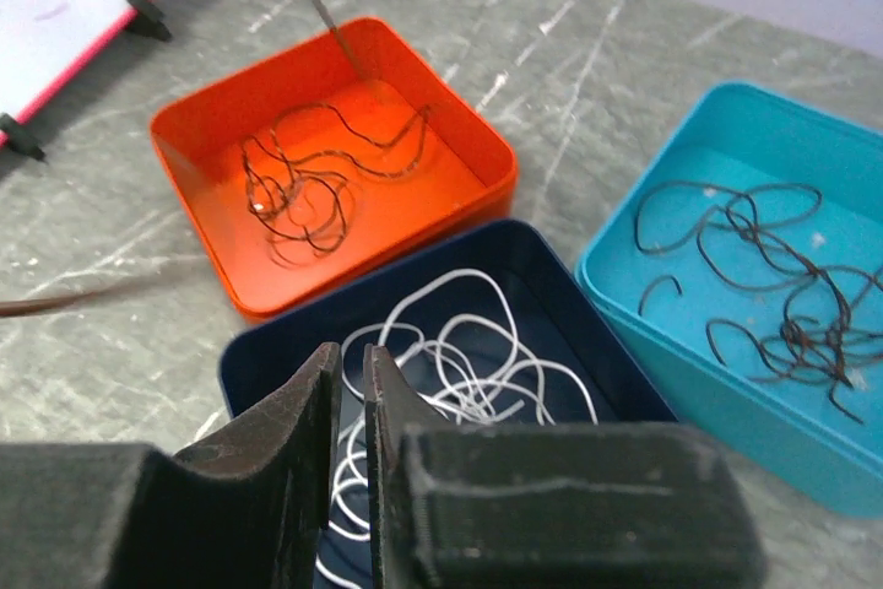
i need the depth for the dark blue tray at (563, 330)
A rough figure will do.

0.30 meters

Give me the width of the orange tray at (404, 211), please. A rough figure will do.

0.21 meters

